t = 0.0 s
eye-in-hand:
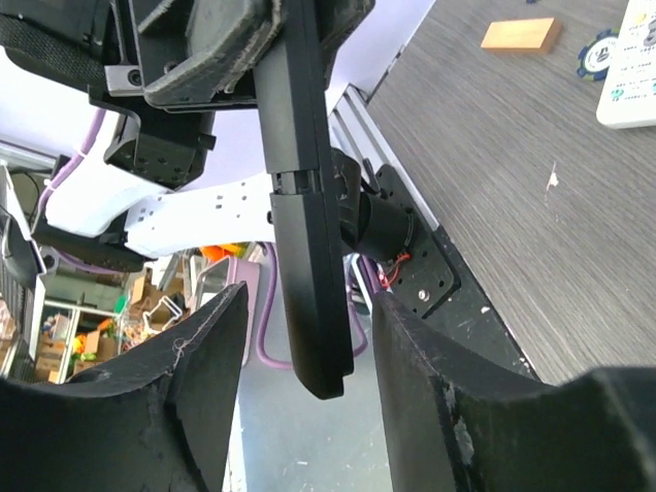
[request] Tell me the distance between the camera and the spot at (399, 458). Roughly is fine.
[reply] That's 4 inches.
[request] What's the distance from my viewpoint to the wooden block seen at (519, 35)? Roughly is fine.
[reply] The depth is 16 inches.
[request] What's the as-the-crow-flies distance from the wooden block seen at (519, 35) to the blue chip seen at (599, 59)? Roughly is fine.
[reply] Just about 3 inches.
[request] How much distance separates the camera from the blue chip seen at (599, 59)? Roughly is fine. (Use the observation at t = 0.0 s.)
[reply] 13 inches from the camera.
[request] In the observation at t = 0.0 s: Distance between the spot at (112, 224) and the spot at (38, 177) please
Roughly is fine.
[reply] roughly 11 inches
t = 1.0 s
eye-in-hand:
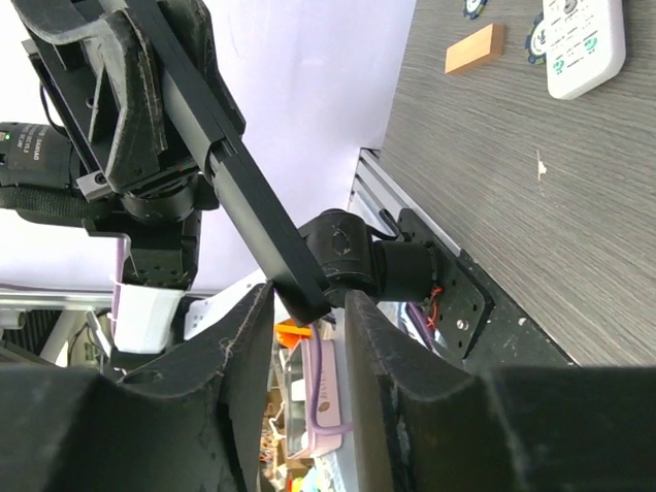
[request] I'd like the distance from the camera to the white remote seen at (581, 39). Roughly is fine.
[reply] Close to 11 inches.
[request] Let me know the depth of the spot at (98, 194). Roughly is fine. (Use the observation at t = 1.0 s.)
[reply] It's about 8 inches away.
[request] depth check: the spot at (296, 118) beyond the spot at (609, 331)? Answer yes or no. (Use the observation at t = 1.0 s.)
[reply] Yes
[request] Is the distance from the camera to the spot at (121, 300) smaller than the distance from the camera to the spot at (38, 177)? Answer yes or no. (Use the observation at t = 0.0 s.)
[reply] No
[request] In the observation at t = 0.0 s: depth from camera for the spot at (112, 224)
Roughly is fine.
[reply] It's roughly 18 inches from the lens.
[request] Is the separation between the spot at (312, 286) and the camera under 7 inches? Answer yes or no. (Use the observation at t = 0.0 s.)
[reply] Yes
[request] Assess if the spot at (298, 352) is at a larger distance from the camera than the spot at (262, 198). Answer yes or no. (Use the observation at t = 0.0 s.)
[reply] No
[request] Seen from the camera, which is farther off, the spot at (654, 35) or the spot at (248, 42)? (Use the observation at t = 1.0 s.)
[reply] The spot at (248, 42), by depth.
